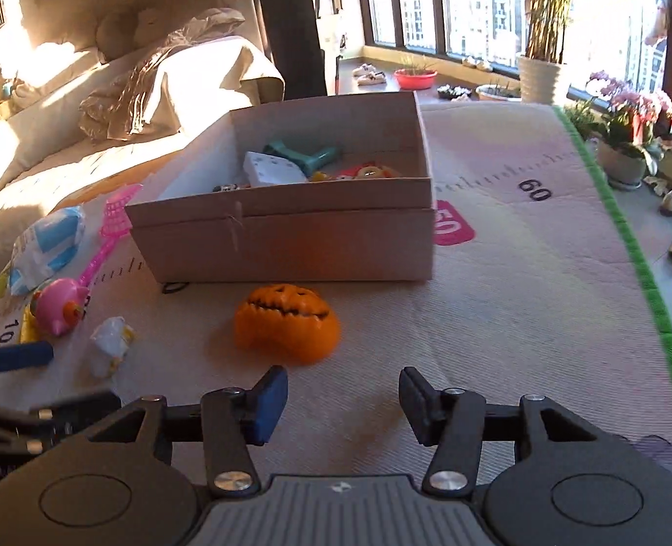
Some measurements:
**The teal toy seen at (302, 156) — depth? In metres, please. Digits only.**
0.339

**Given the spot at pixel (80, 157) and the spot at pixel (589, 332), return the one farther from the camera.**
spot at pixel (80, 157)

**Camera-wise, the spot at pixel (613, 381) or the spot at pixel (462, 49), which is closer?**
spot at pixel (613, 381)

